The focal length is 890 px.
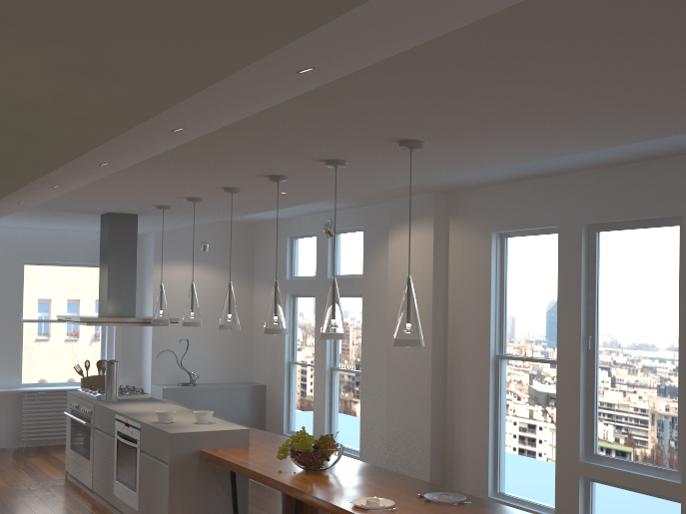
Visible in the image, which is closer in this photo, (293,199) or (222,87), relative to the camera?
(222,87)

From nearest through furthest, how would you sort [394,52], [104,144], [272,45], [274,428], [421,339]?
[272,45] → [394,52] → [104,144] → [421,339] → [274,428]

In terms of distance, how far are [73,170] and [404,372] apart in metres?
4.54

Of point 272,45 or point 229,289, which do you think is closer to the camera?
point 272,45

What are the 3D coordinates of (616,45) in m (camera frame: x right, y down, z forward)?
(0.82, -0.63, 2.70)

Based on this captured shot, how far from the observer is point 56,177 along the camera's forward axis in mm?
4189

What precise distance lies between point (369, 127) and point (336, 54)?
169 cm

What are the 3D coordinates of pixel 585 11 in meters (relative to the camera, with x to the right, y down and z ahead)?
(0.64, -0.65, 2.39)

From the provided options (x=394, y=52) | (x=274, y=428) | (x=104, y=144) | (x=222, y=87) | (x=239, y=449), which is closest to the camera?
(x=222, y=87)

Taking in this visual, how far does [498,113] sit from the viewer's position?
3659 millimetres

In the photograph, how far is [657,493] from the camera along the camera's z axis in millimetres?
5688

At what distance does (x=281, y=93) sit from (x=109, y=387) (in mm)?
5213

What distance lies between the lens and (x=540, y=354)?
22.4 feet

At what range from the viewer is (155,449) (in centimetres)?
620

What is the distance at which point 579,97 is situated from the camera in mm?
3364

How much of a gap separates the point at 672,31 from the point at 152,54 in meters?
1.51

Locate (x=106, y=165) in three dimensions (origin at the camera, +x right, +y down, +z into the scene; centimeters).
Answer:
(-118, -46, 440)

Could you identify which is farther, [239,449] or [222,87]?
[239,449]

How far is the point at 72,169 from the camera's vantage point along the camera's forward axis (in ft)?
12.9

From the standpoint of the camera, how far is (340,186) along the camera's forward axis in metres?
5.98

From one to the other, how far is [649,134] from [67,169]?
2.59 metres

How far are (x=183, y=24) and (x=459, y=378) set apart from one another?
6080 mm

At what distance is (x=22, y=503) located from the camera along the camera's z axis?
288 inches
